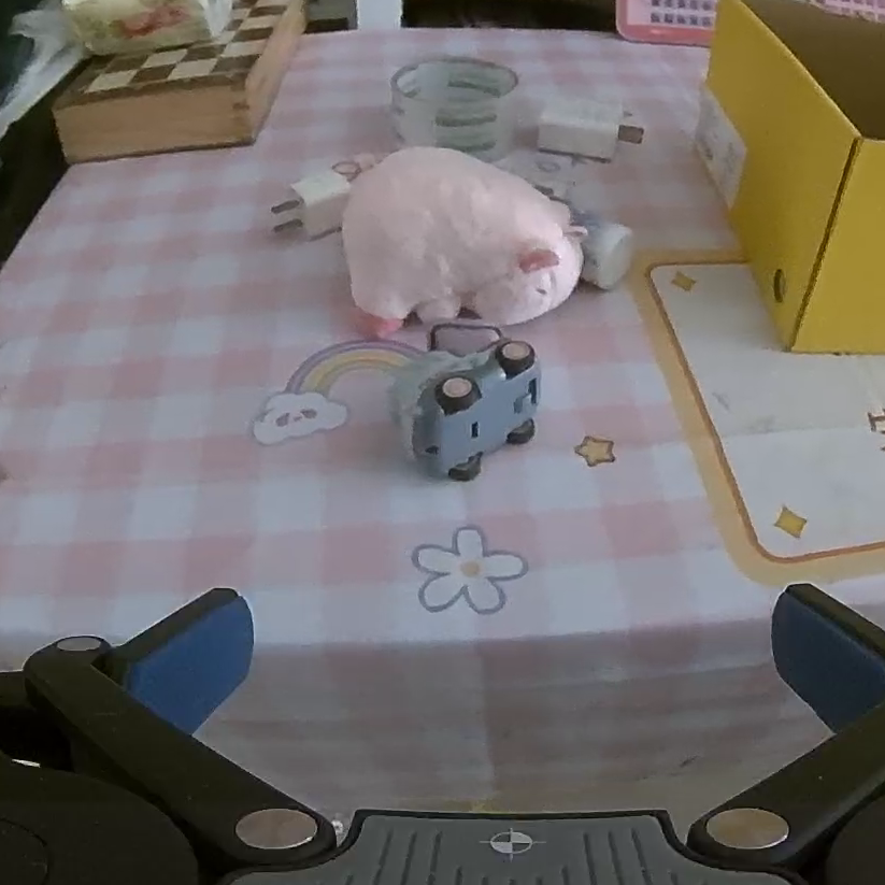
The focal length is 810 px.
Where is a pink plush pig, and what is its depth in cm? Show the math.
Position in the image: (459, 250)
Edge pixels: (344, 246), (576, 227)
Size in pixels = √((576 - 344)² + (246 - 227)²) = 233 px
Actual size ≈ 10.3 cm
Depth = focal length × actual size / size in pixels = 810 × 10.3 / 233 = 35.8 cm
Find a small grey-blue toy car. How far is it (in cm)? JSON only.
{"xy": [472, 405], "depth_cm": 29.6}
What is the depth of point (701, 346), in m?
0.378
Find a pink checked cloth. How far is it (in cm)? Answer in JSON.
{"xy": [169, 346], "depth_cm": 36.1}
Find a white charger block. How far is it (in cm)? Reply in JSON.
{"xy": [585, 131], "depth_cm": 49.1}
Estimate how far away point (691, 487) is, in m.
0.317
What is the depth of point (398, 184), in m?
0.339
